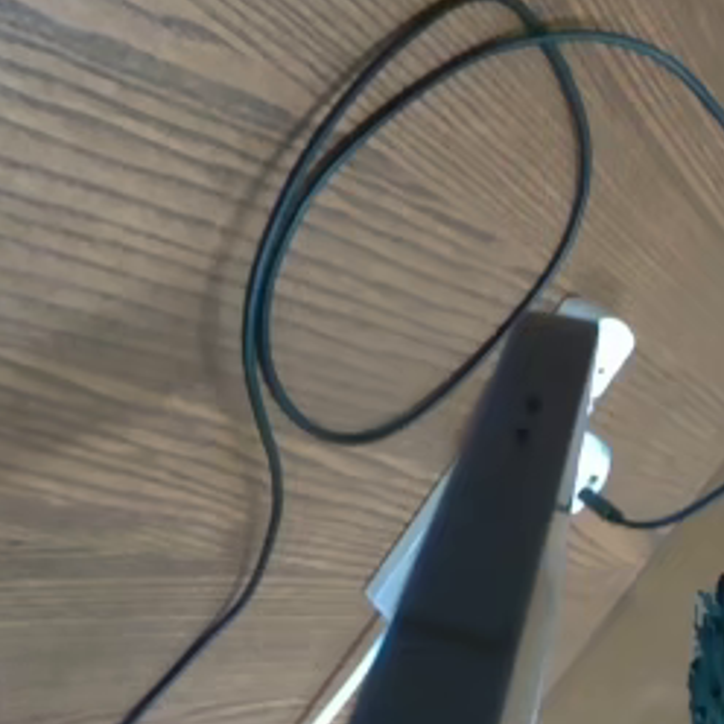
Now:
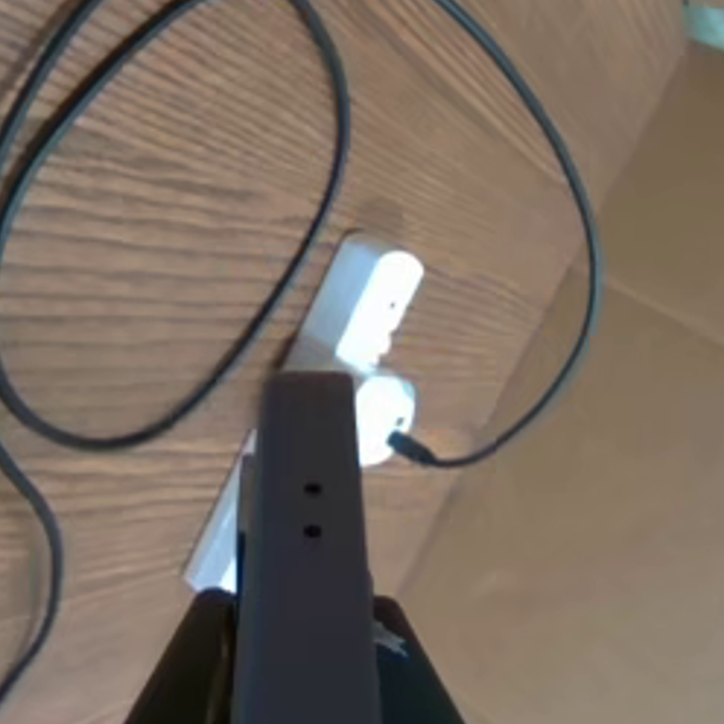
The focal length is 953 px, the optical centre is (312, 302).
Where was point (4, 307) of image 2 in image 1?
[281, 287]
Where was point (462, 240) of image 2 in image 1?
[673, 332]
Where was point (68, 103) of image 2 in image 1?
[365, 124]
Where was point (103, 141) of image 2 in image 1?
[385, 162]
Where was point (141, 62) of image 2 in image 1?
[427, 102]
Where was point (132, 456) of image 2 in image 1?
[348, 455]
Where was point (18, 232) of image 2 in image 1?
[306, 224]
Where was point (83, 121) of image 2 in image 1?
[373, 142]
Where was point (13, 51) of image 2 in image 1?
[334, 73]
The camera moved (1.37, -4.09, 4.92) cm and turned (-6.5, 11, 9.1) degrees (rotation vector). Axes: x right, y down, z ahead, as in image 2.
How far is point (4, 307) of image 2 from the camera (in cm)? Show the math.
In image 1: (281, 287)
Lens distortion: small
Corrected for the turn = (281, 287) rotated by (6.5, -11, -9.1) degrees = (83, 197)
Disparity in y = 197 - 307 = -110 px
Pixels from centre = 197 - 302 = -105 px
Depth = (focal length × move down - pixels from centre × move ahead) / disparity = (953 × (-4.09) - (-105) × 4.92) / (-110) = (-3897.77 - (-516.6)) / (-110) = -3381.17 / (-110) = 30.7 cm
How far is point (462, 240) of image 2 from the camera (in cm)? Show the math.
In image 1: (673, 332)
Lens distortion: small
Corrected for the turn = (673, 332) rotated by (6.5, -11, -9.1) degrees = (470, 184)
Disparity in y = 184 - 240 = -56 px
Pixels from centre = 184 - 302 = -118 px
Depth = (focal length × move down - pixels from centre × move ahead) / disparity = (953 × (-4.09) - (-118) × 4.92) / (-56) = (-3897.77 - (-580.56)) / (-56) = -3317.21 / (-56) = 59.2 cm
